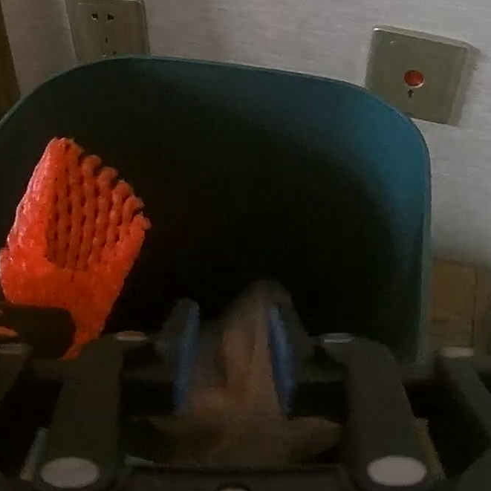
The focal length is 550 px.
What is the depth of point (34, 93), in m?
0.29
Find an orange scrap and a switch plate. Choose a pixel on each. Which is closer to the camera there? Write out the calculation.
Orange scrap: pixel (76, 236), depth ≈ 18.5 cm
Switch plate: pixel (414, 68), depth ≈ 43.7 cm
Compare the depths: 18.5 < 43.7
Closer: orange scrap
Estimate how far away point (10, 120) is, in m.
0.27
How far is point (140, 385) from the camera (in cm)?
8.7
